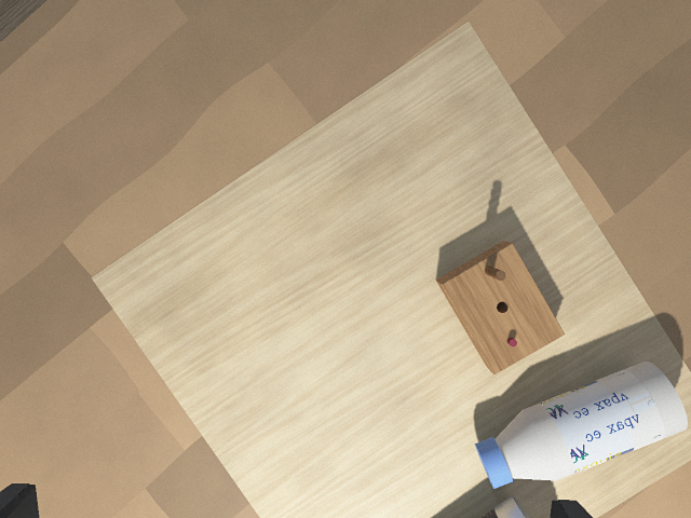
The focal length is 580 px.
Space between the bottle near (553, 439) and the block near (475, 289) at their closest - 3 centimeters
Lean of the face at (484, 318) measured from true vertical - 90°
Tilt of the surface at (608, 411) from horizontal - 34°
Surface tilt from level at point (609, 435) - 2°
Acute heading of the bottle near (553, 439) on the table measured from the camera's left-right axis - 23°
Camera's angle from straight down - 5°
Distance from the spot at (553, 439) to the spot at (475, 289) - 10 centimeters
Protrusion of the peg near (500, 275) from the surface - 3 centimeters
